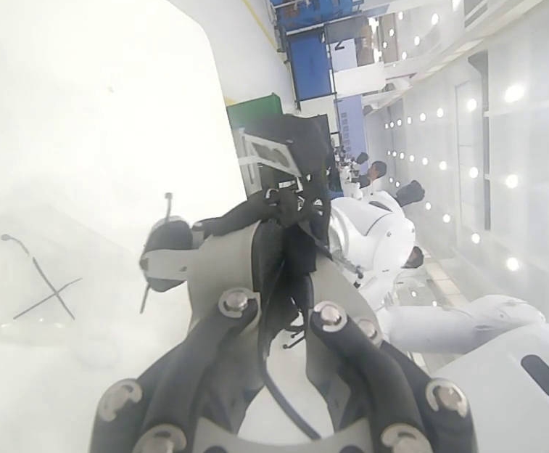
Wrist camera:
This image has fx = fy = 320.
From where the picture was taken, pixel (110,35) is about 44.6 cm away.
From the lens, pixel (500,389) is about 38.2 cm away.
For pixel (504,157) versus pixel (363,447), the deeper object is pixel (504,157).
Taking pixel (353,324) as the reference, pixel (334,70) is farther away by 531.6 cm.
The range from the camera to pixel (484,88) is 513.7 cm.
